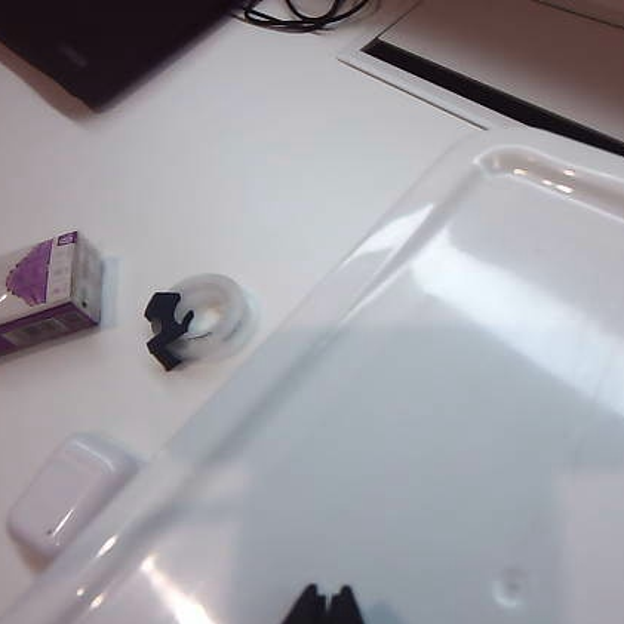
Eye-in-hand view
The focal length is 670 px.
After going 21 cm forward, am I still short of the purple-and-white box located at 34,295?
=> Yep
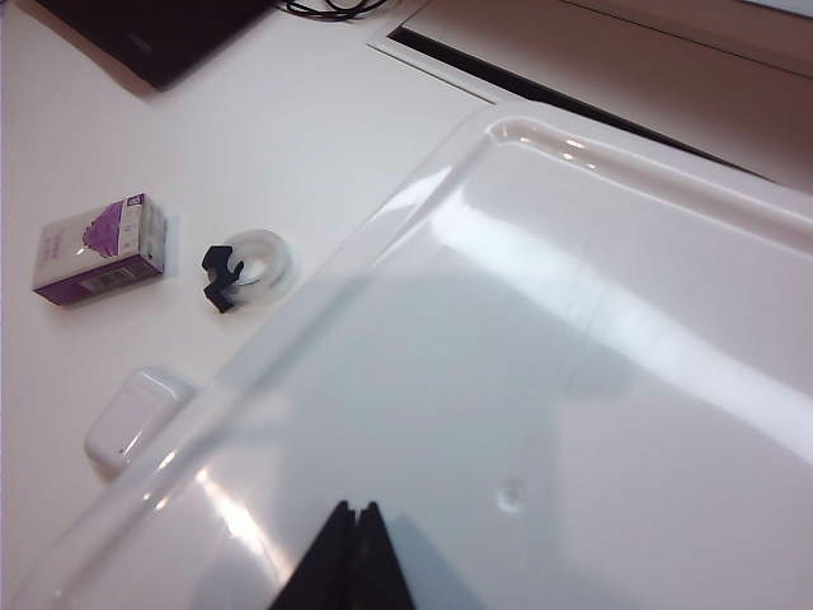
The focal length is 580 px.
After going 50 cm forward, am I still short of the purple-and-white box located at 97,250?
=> Nope
